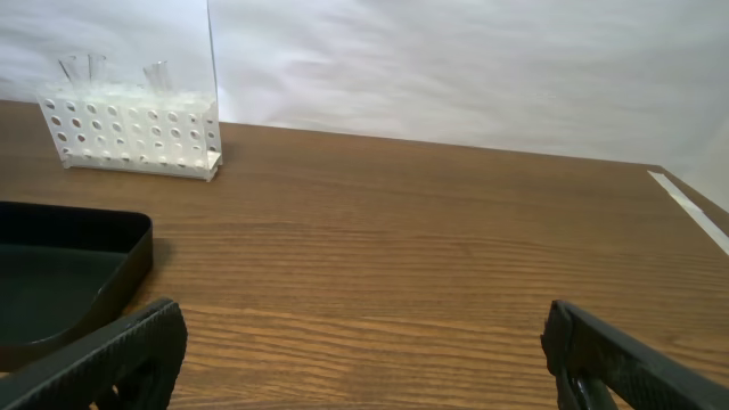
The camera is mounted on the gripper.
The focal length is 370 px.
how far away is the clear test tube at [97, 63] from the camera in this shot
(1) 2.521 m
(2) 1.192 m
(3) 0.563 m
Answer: (3) 0.563 m
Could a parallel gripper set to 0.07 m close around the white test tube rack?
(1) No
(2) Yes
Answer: (1) No
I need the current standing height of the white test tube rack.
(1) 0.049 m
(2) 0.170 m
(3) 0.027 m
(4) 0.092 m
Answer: (4) 0.092 m
